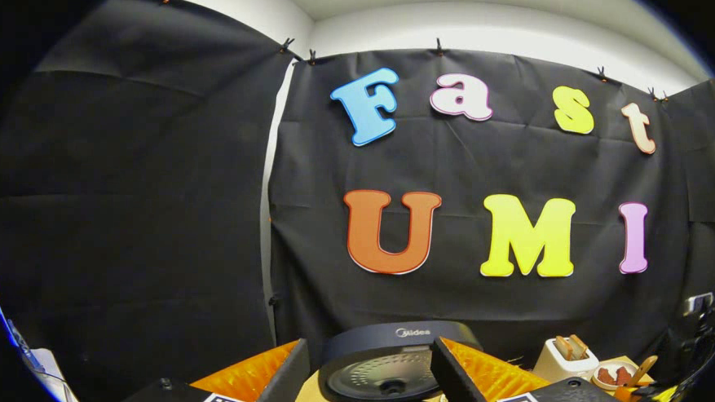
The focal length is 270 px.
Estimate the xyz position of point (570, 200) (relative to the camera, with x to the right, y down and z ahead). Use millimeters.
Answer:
(712, -29, 664)

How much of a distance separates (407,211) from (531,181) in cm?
45.0

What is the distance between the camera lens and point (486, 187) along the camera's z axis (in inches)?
30.78

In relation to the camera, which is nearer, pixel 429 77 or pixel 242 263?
pixel 242 263

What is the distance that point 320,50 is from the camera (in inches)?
40.33

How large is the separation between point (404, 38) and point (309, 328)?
1.417m

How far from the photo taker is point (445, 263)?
0.770 meters

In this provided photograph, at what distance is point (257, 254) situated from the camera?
84.7 cm

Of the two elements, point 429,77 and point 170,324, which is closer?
point 170,324

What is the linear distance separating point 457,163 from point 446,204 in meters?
0.165

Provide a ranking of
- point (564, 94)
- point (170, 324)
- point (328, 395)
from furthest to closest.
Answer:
1. point (564, 94)
2. point (170, 324)
3. point (328, 395)

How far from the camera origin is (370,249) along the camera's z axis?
2.773ft

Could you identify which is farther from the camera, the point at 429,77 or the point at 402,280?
the point at 429,77

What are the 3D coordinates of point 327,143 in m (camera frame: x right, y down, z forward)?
(-0.115, -0.244, 0.950)

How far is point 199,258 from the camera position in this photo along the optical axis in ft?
2.168

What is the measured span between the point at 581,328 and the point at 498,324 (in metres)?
0.333

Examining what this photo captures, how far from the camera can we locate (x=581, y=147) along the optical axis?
2.162 feet

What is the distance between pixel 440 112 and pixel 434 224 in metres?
0.462

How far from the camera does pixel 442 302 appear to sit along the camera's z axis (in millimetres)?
736

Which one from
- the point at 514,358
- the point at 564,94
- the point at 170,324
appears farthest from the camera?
the point at 564,94

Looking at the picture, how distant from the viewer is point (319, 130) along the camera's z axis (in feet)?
3.160

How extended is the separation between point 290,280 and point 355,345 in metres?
0.722

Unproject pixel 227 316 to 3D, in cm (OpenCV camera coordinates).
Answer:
(-44.3, 41.5, 70.4)
